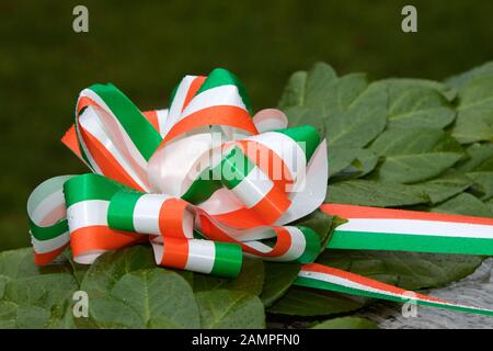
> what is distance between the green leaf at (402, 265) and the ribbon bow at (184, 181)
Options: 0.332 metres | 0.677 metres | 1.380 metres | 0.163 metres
0.163 metres
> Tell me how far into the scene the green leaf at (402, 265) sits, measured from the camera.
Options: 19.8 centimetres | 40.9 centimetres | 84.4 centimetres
84.4 centimetres
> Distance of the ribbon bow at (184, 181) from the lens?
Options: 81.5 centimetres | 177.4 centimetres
81.5 centimetres
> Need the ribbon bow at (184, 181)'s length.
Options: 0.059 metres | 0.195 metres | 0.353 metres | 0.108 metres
0.195 metres
